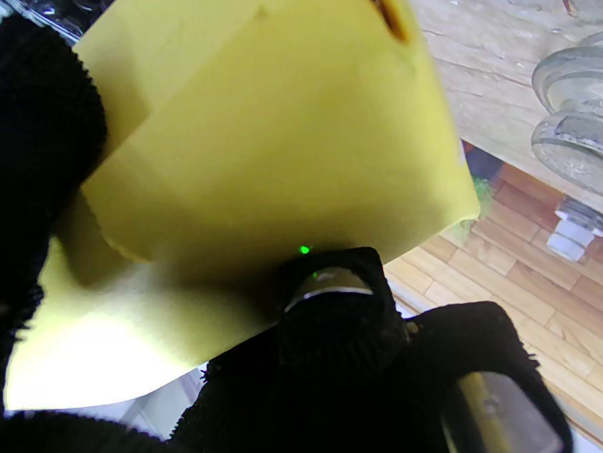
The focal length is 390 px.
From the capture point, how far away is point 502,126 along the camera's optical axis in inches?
13.69

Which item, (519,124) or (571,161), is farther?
(519,124)

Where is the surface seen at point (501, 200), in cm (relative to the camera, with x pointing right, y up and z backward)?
(28.0, 3.5, -54.5)

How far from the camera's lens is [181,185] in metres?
0.075

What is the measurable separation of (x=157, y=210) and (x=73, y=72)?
2.7 centimetres

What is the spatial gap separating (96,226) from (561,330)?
574 mm

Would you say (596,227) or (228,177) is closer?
(228,177)

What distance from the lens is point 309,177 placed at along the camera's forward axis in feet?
0.265

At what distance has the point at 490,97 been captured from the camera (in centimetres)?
30.7

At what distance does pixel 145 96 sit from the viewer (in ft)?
0.231

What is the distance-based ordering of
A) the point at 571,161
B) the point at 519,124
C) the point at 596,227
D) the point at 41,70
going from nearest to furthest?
the point at 41,70, the point at 571,161, the point at 519,124, the point at 596,227

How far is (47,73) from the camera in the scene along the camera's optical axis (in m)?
0.064

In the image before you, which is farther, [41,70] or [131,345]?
[131,345]

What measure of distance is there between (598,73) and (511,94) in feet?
0.382

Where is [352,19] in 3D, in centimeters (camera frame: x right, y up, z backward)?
(0.9, 3.4, -6.6)

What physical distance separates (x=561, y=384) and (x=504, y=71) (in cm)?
42.5

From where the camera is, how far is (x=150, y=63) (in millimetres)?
71

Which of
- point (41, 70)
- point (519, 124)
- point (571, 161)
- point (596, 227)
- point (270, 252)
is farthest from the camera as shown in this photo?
point (596, 227)

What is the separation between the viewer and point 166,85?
6.9cm

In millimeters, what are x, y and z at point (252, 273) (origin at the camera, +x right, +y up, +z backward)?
(-12, -11, -94)

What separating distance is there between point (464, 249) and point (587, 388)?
225 millimetres

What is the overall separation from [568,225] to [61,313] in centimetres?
59.0

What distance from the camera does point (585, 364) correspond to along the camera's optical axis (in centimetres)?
47.6
